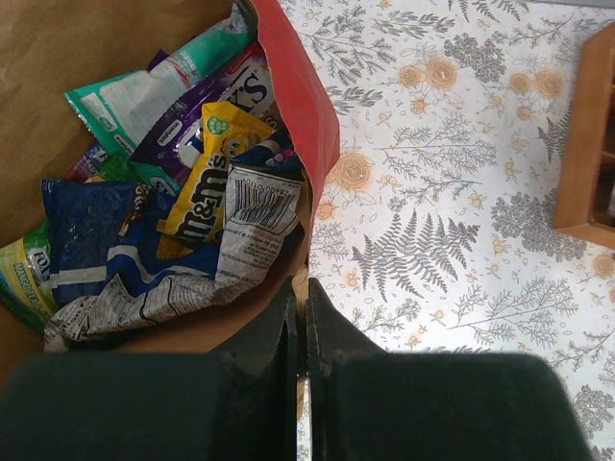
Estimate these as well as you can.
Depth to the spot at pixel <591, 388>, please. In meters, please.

0.433

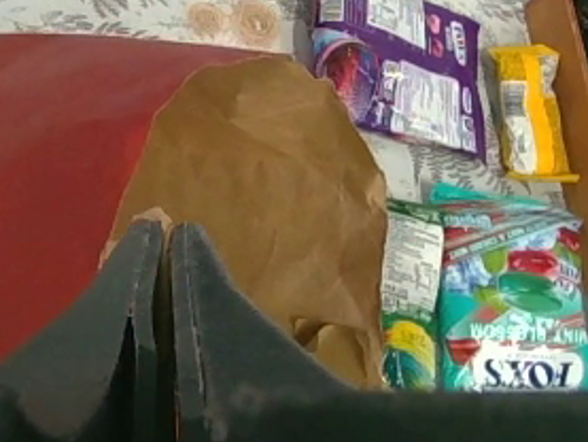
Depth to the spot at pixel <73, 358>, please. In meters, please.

0.085

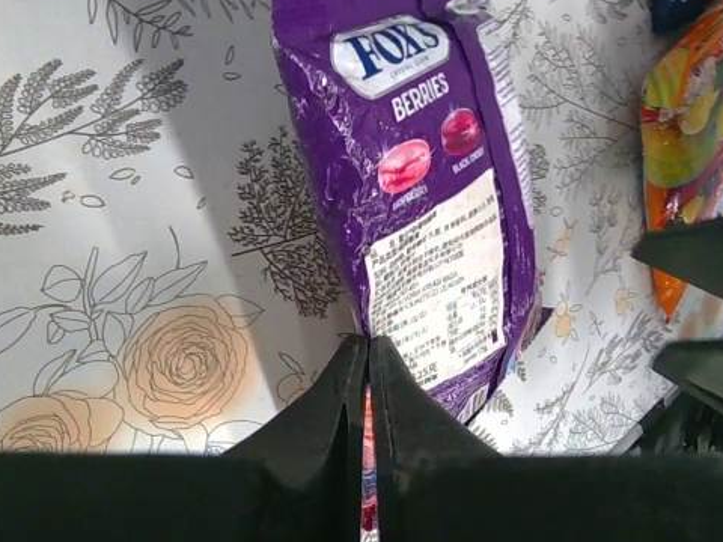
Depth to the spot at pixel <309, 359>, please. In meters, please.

0.199

